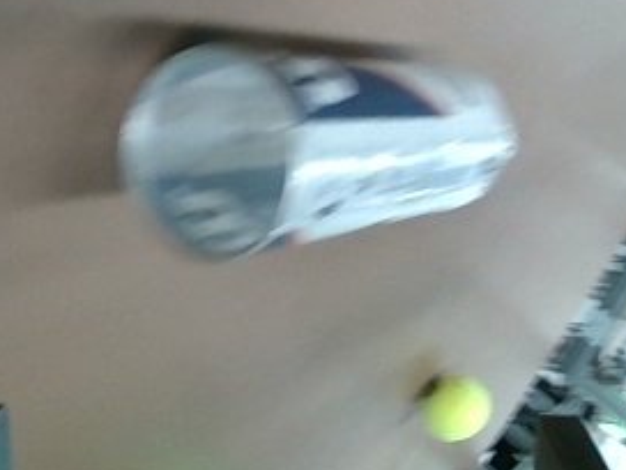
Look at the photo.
**need width of the can @ (x=311, y=148)**
7.1 centimetres

**how far away is the can @ (x=311, y=148) from the camera in this shot**
30.1 centimetres

